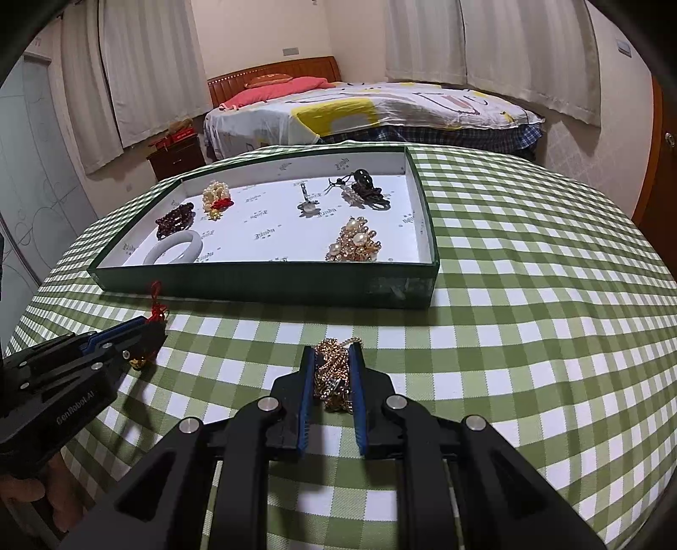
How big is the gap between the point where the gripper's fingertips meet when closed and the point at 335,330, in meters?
0.021

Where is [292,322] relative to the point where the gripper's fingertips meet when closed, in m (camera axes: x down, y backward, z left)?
(-0.018, -0.023, 0.024)

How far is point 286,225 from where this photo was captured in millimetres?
228

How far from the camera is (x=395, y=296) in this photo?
0.140 m

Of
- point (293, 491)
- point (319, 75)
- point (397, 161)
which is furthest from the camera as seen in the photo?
point (319, 75)

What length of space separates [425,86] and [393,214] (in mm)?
1654

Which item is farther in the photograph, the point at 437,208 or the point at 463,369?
the point at 437,208

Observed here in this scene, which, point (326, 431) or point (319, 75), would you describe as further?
point (319, 75)

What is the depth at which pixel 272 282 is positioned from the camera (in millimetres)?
147

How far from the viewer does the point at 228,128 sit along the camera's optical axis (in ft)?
3.443

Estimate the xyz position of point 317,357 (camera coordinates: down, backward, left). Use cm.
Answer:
(3.2, -12.0, 0.6)

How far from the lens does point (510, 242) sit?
0.582ft

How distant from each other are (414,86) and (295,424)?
1713 millimetres

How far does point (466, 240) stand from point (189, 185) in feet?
1.235

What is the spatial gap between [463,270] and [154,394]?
0.718ft

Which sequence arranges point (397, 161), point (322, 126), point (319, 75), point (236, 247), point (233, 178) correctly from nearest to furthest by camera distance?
point (236, 247), point (397, 161), point (233, 178), point (322, 126), point (319, 75)

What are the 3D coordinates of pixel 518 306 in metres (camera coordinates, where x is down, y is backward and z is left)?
(0.010, -0.134, -0.120)

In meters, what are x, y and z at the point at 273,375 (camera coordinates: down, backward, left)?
(0.044, -0.130, 0.030)

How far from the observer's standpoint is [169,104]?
151.4 cm

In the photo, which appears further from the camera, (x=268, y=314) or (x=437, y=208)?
(x=437, y=208)

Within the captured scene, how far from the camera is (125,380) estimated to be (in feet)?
0.435

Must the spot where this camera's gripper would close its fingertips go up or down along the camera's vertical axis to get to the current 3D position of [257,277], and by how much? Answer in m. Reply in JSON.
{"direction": "up", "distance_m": 0.044}

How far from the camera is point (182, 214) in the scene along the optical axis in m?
0.272

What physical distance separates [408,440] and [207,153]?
260.8 centimetres

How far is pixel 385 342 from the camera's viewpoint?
13.4 centimetres

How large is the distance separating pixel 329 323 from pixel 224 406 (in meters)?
0.075

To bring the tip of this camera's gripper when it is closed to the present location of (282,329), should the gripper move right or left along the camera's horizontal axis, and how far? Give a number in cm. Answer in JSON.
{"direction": "left", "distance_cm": 2.9}
